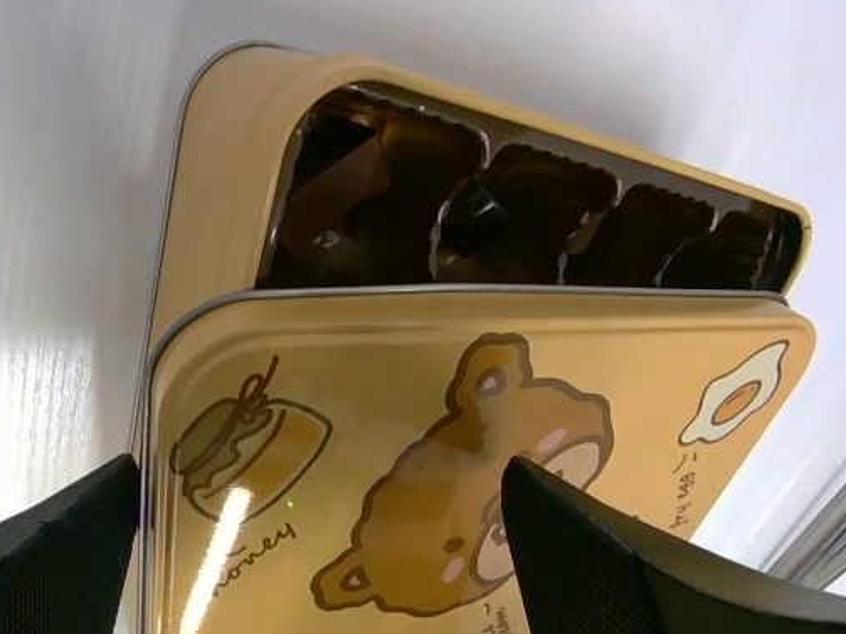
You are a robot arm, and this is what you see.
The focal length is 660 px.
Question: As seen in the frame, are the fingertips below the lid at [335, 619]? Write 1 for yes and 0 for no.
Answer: 0

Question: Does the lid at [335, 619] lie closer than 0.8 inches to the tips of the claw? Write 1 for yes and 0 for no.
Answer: 0

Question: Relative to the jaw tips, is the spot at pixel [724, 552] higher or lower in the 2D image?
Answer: lower

